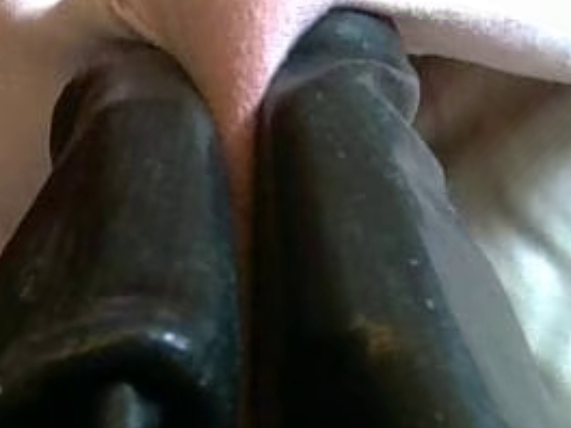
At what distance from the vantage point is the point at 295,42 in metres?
0.077

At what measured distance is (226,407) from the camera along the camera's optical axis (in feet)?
0.233

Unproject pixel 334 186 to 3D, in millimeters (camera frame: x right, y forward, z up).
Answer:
(3, 62, 2)

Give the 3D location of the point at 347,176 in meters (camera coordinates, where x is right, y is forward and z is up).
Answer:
(0.004, 0.062, 0.003)

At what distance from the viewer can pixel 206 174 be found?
0.063 m

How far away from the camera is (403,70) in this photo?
0.080 m

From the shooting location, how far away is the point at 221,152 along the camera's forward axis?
68mm

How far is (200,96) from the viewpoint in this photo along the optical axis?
0.072 metres

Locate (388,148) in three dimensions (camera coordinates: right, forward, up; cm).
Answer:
(0.7, 6.5, 0.5)

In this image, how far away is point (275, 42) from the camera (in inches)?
2.90

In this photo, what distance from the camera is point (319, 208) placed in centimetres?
6.2

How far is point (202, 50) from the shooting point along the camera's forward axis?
7.3 cm
